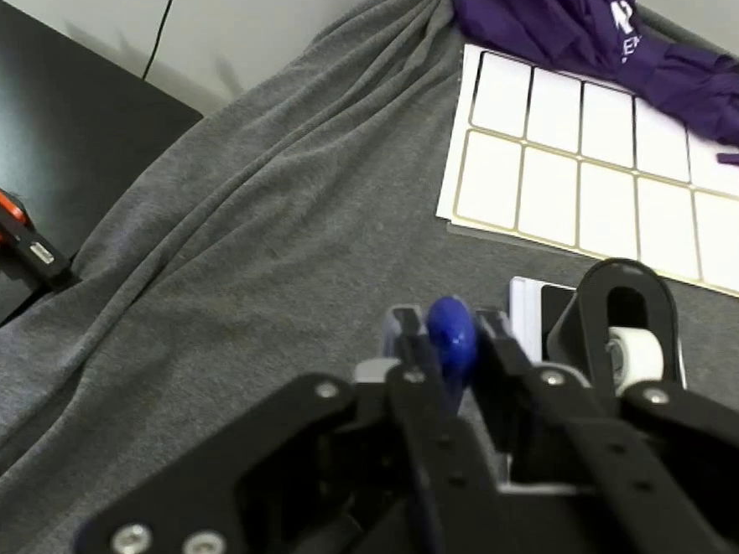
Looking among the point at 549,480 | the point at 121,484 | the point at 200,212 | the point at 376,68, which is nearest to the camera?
the point at 549,480

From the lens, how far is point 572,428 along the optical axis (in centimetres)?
10.5

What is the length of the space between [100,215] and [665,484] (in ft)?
1.44

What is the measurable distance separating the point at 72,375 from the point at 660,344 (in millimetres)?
353

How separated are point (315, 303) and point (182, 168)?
15.3 centimetres

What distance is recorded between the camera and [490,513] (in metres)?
0.08

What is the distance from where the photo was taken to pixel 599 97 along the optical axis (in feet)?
1.94

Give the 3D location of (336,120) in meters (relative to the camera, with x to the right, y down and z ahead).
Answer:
(-0.027, -0.129, 0.509)

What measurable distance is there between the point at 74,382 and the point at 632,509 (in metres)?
0.35

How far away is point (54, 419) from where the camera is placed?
356 millimetres

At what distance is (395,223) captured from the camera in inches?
18.93

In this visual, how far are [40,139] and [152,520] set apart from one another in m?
0.48

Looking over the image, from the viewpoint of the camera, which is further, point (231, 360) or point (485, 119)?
point (485, 119)

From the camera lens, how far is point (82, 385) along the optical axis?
1.164ft

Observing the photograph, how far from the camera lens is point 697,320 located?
475 mm

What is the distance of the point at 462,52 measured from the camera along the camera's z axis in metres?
0.60

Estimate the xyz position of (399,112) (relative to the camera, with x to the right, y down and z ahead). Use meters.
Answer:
(0.026, -0.143, 0.540)

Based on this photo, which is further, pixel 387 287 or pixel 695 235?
pixel 695 235

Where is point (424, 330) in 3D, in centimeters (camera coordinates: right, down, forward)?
(1.3, 1.3, 15.1)

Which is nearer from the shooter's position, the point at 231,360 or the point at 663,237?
the point at 231,360

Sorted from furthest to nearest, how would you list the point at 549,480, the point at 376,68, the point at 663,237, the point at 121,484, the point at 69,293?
the point at 376,68, the point at 663,237, the point at 69,293, the point at 121,484, the point at 549,480

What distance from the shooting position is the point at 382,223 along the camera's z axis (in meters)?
0.48

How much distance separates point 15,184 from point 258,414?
1.413 ft
